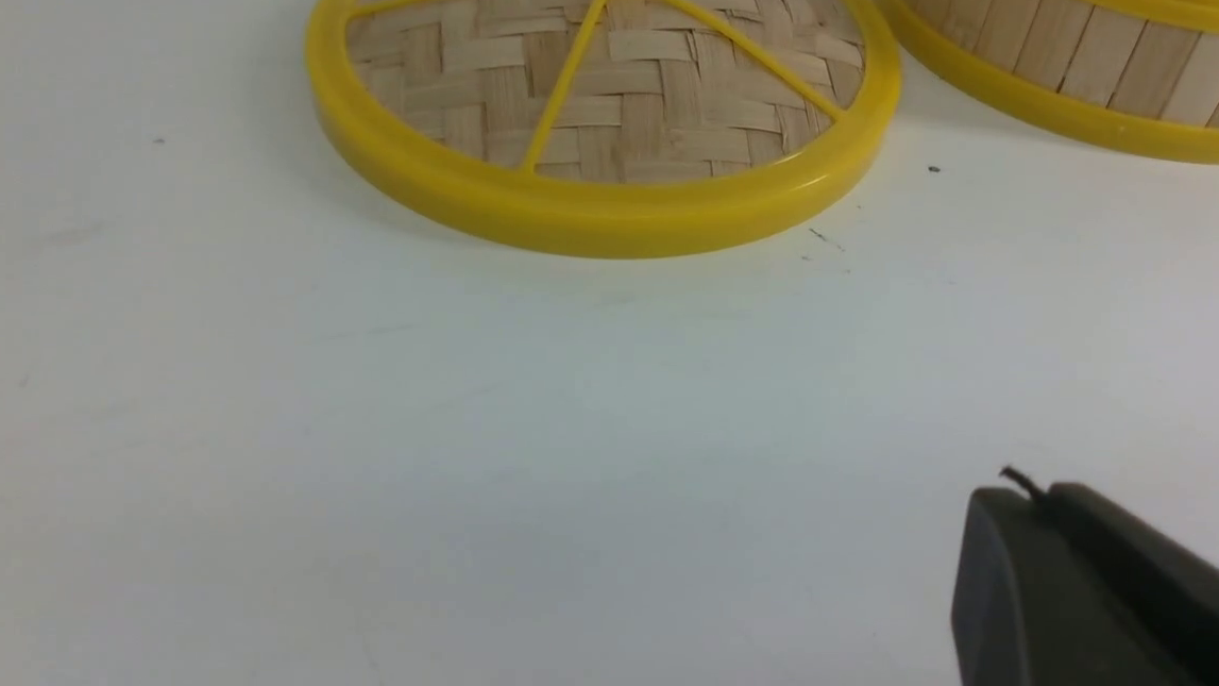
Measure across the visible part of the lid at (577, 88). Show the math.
Real size: about 20.7 cm
Endpoints: (316, 88), (896, 88)
Size in pixels = 896 - 316 = 580 px
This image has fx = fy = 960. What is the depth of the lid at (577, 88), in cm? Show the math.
Distance from the camera = focal length * real size / size in pixels = 960 * 20.7 / 580 = 34.3 cm
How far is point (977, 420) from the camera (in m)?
0.272
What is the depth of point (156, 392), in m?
0.252
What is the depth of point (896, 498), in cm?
25.1
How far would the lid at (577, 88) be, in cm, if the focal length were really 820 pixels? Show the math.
Distance from the camera = focal length * real size / size in pixels = 820 * 20.7 / 580 = 29.3 cm
